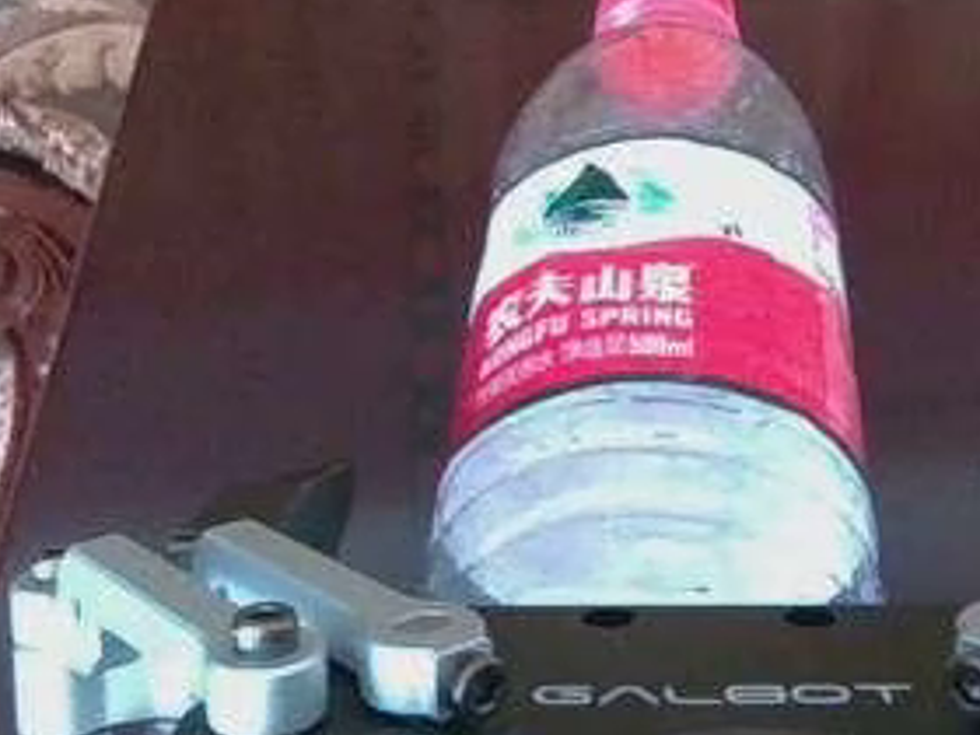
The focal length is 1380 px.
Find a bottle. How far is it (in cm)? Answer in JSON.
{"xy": [659, 449], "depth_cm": 18.7}
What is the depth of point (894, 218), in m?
0.312
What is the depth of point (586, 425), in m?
0.191
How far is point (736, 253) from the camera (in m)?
0.219
